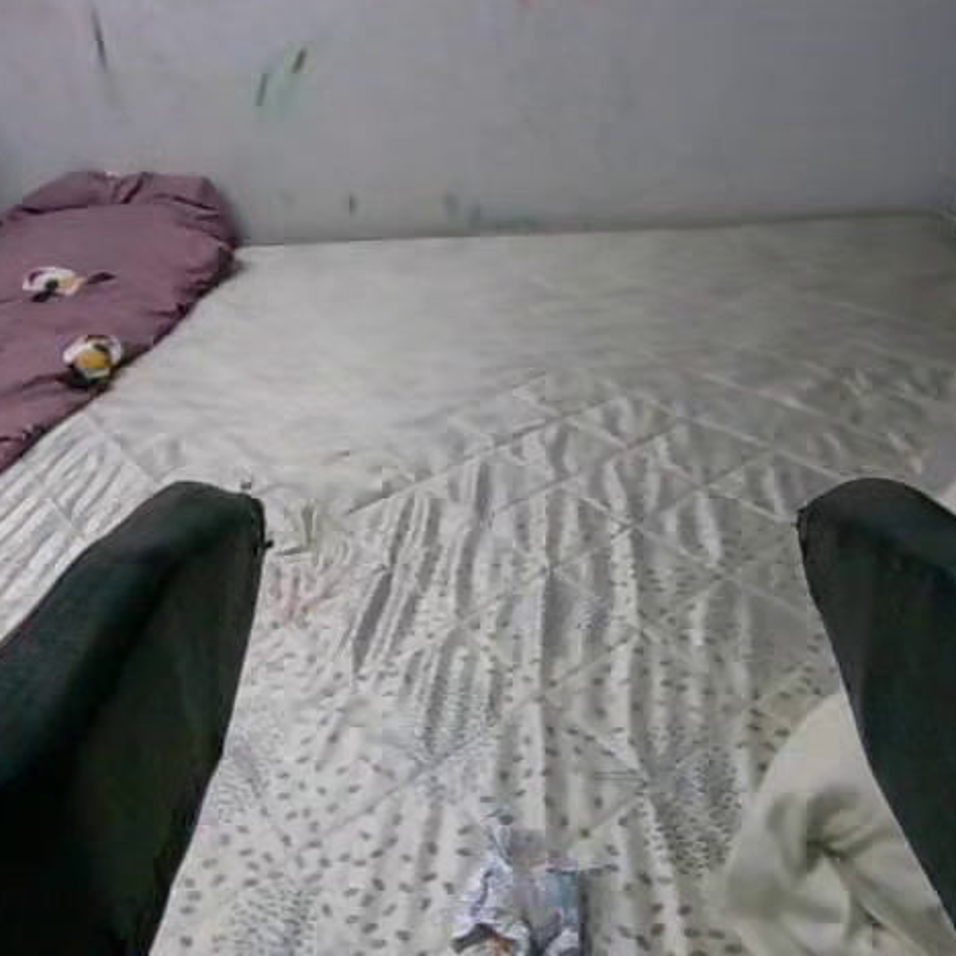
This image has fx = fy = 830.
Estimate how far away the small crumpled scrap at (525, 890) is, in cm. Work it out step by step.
Actual size ≈ 6.6 cm
Edge pixels: (462, 890), (585, 890)
Size in the image = 585 − 462 = 123 px
Depth = focal length × actual size ÷ size in the image = 830 × 6.6 ÷ 123 = 44.5 cm
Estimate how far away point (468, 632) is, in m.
0.64
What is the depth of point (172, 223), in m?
1.36
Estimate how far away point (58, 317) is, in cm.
117.8
